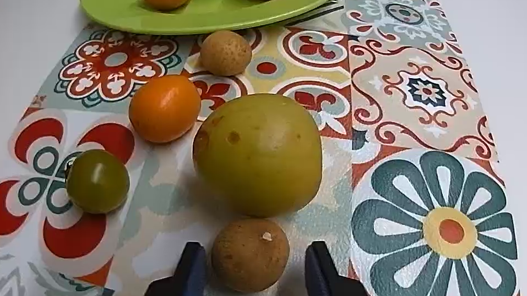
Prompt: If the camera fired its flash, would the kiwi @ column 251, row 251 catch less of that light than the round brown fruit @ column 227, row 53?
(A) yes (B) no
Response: B

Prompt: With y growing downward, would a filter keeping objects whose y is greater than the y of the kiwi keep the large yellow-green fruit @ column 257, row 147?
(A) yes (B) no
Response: B

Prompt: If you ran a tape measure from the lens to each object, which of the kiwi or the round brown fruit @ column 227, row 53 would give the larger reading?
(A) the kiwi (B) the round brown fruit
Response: B

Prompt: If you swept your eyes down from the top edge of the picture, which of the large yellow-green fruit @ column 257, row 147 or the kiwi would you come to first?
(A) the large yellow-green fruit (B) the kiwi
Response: A

